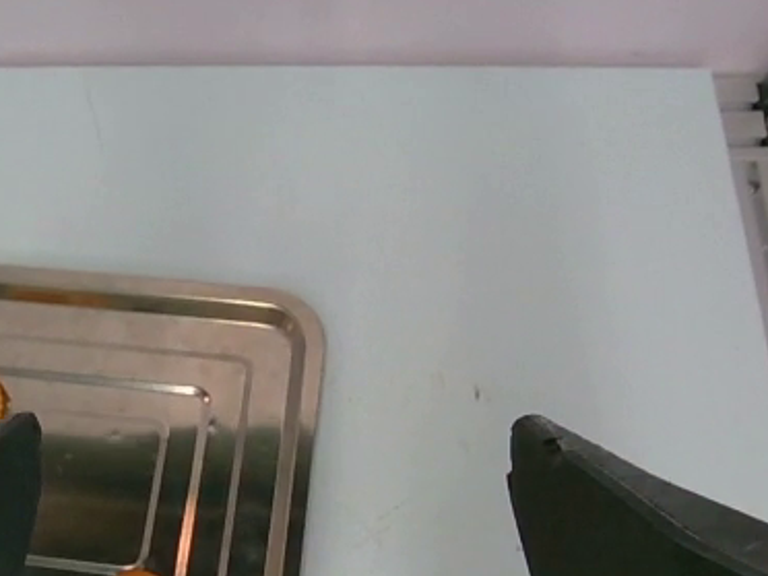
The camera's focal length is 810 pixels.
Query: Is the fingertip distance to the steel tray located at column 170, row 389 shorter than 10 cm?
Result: no
